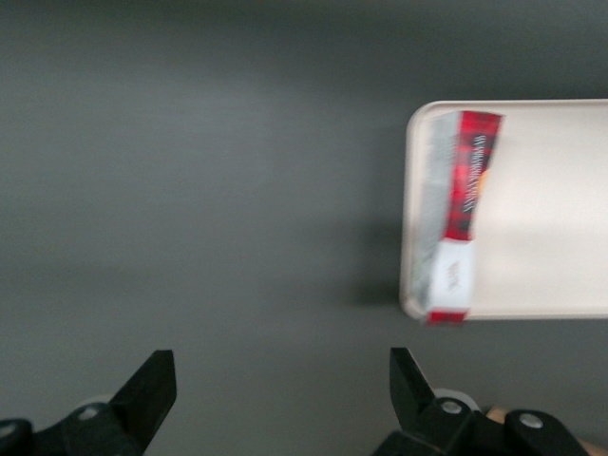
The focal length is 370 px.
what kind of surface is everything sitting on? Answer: It's a plain, smooth dark grey surface.
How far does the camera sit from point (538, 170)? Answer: 43.4 cm, roughly.
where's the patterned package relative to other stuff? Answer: It's lying at the left end of the cream tray, with one end over the edge.
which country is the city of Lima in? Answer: Peru
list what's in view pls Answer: cream tray, red plaid and white package, black gripper fingers
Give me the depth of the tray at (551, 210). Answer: About 44.5 cm.
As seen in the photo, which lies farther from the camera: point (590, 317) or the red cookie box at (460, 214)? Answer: Point (590, 317), by depth.
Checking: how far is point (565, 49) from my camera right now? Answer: Its depth is about 40.7 cm.
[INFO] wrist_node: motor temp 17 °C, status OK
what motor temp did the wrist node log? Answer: 17 °C
